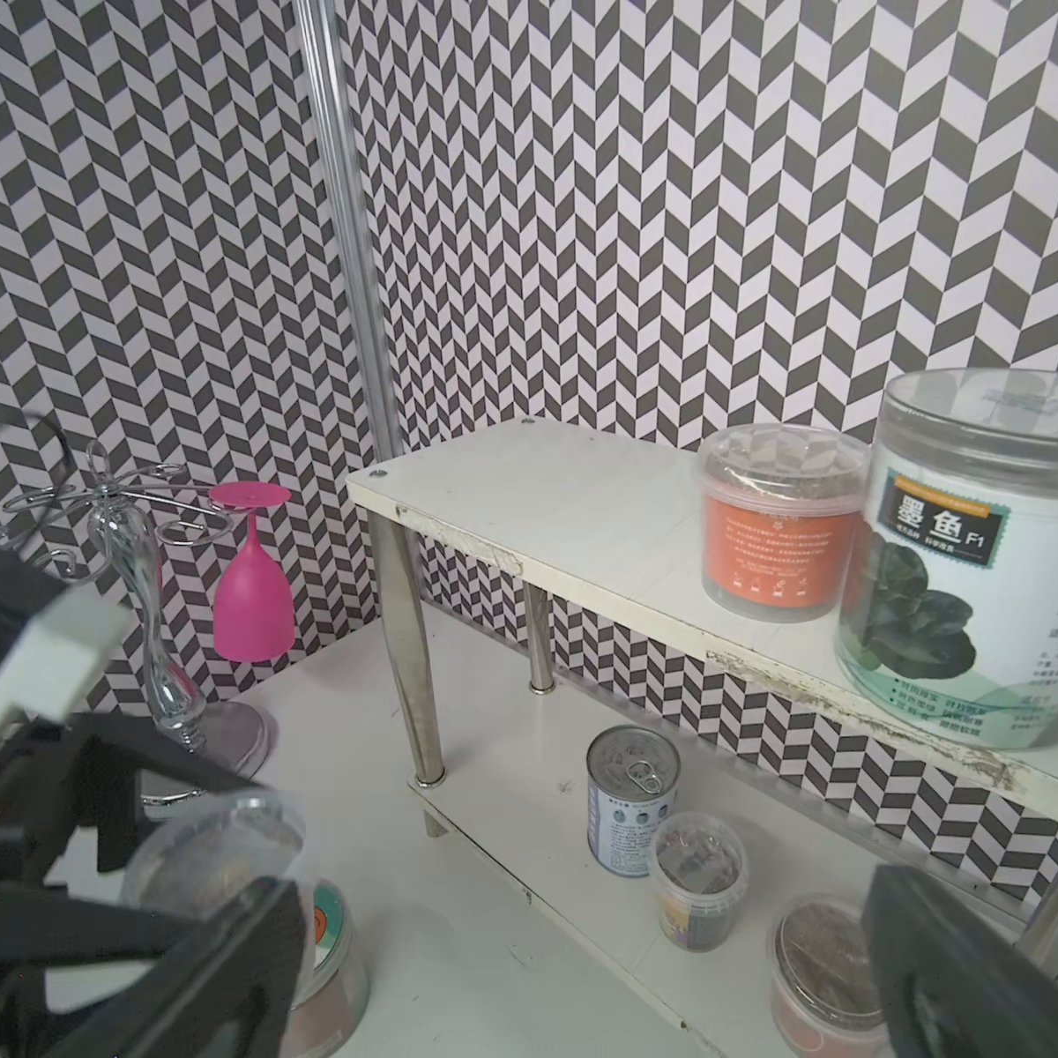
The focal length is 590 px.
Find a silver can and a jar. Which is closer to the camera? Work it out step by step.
Silver can: pixel (629, 758), depth ≈ 46.0 cm
Jar: pixel (1041, 475), depth ≈ 15.9 cm
Comparison: 15.9 < 46.0
Closer: jar
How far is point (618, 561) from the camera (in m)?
0.309
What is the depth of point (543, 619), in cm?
61.2
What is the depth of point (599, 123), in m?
0.510
